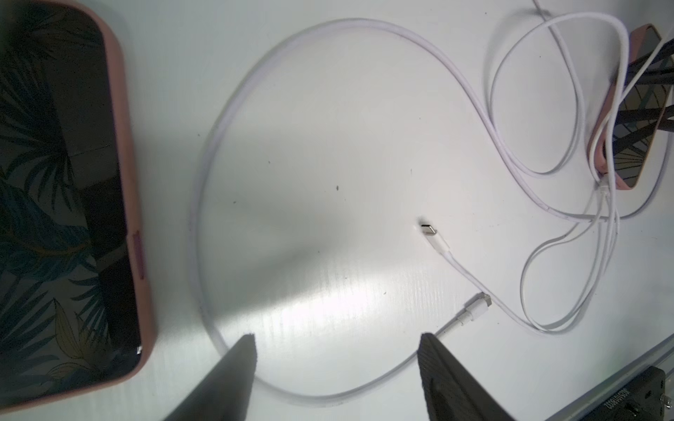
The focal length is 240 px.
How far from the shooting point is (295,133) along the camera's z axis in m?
0.13

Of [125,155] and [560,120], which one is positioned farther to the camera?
[560,120]

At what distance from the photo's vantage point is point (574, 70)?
8.44 inches

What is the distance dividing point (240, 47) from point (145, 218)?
93 mm

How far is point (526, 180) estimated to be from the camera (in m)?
0.20

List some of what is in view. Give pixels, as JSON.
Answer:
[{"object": "wrong loose cable", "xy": [438, 248]}]

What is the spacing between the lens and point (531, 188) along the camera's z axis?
204 millimetres

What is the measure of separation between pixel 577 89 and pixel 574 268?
16.0 centimetres

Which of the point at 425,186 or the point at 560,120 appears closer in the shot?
the point at 425,186

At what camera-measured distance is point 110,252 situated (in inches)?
4.03

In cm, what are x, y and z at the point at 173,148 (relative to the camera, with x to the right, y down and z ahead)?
(-8.0, -2.8, 11.5)

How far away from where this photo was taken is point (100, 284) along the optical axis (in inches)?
4.01

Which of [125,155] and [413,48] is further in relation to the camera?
[413,48]

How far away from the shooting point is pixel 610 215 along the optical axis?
9.72 inches

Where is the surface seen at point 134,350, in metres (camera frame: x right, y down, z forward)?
(-0.092, 0.060, 0.107)

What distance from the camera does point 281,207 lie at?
0.438ft

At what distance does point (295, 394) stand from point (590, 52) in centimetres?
37.0
